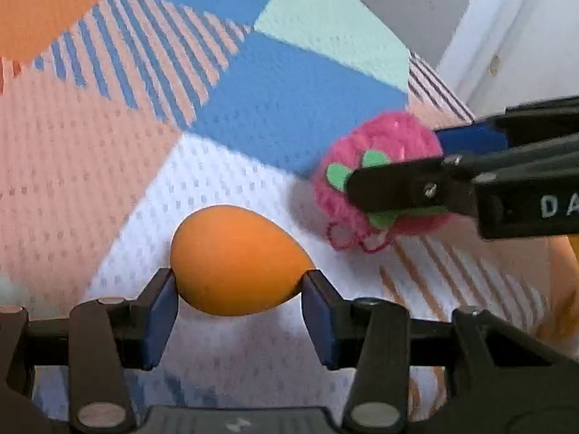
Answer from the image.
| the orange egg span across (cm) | 4.6 |
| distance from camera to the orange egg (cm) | 15.0 |
